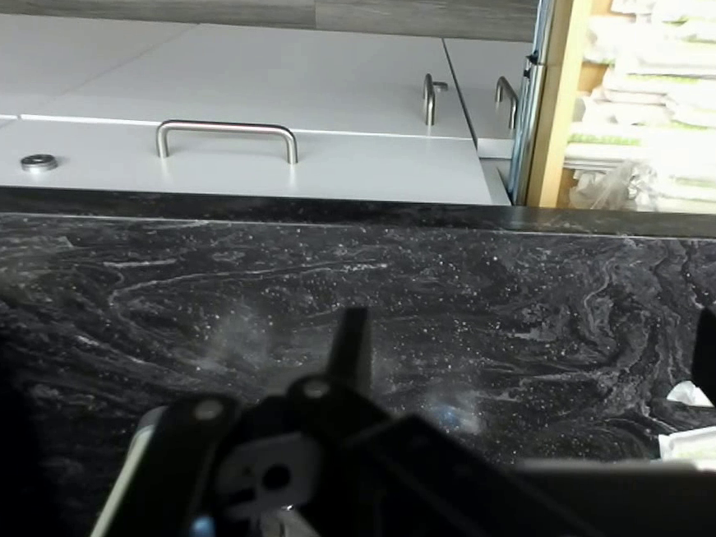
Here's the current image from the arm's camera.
Any idea how far the surface at (64, 229) is from the surface at (182, 387), in mm? 134 millimetres
Camera distance of the surface at (411, 304), in mm? 399 millimetres
Depth to the surface at (288, 81), please. [mm] 734 millimetres
